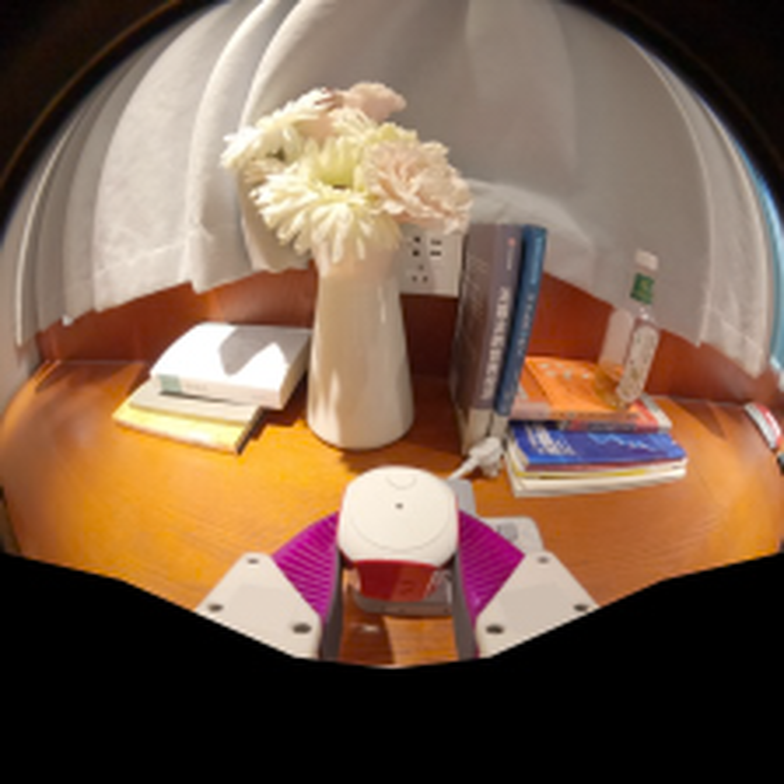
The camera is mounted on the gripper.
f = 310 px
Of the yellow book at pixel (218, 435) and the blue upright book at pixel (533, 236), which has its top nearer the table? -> It's the yellow book.
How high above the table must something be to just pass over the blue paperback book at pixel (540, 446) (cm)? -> It reaches 2.7 centimeters.
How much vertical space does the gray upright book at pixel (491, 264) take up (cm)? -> I'd say 23.0 centimeters.
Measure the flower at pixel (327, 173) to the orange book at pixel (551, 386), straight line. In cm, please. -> roughly 34.4 centimeters
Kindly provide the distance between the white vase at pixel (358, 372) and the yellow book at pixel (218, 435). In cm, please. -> Just about 18.7 centimeters.
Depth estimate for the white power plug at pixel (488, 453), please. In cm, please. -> Somewhere near 28.7 centimeters.
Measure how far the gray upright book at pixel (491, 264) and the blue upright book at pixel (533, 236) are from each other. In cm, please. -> About 4.5 centimeters.
